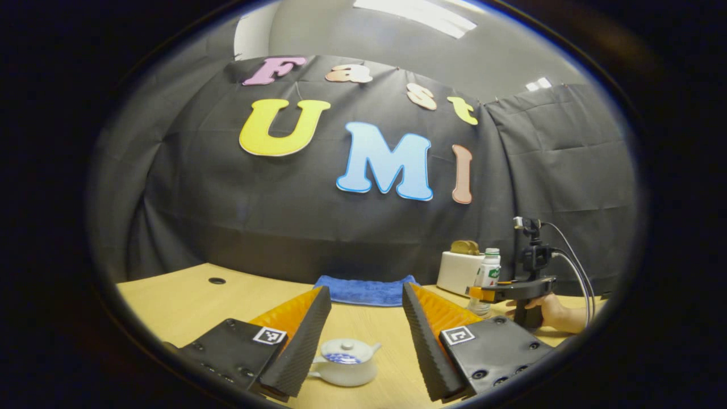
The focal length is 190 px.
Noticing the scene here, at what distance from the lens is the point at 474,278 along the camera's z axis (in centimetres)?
47.8

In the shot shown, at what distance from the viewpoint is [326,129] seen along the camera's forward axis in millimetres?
651

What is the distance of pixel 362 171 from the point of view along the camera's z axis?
651 mm

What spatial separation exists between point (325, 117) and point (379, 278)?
757 millimetres

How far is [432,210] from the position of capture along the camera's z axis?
2.312 ft

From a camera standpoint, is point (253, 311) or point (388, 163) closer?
point (253, 311)

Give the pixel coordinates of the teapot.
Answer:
(345, 362)

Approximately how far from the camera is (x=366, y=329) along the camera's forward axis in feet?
1.042

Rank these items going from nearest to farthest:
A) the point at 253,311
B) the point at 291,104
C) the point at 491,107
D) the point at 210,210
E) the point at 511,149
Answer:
the point at 253,311
the point at 210,210
the point at 291,104
the point at 511,149
the point at 491,107

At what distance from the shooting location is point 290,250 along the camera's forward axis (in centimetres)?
57.1

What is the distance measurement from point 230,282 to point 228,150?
1.811ft

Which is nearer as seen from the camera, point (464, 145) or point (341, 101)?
point (341, 101)

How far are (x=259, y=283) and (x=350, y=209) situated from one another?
1.436ft

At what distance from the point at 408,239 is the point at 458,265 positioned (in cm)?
22.3

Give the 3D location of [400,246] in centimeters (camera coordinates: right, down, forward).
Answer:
(13.5, 15.3, 65.0)

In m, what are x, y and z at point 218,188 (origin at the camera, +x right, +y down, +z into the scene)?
(-0.543, -0.089, 0.514)

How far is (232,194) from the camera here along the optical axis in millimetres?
530

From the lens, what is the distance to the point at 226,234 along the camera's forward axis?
1.694 feet
